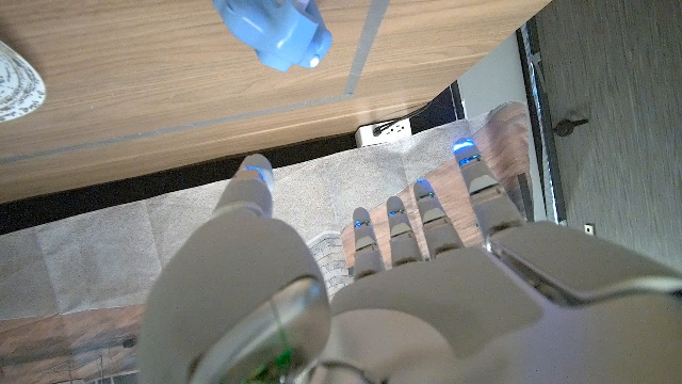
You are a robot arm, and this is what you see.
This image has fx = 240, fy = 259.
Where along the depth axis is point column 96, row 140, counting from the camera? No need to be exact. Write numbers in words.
three hundred fifty millimetres
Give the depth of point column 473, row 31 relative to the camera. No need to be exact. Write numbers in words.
two hundred ninety-six millimetres
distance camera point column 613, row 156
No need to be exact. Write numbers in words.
one thousand ninety-four millimetres
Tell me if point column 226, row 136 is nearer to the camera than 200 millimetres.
no
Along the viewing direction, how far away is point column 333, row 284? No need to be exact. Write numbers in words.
six hundred thirty millimetres
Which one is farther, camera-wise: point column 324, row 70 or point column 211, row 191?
point column 211, row 191
